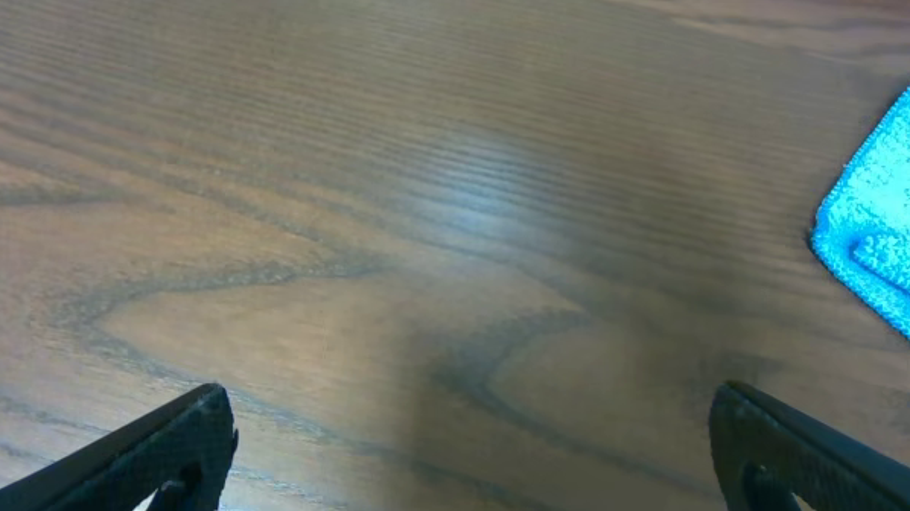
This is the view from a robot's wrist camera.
How far should you strafe to line up with the blue cloth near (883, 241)? Report lengths in centimeters. right 18.1
how far do I still have to push forward to be even with the blue cloth
Report lengths in centimeters. Digits only. 12.3
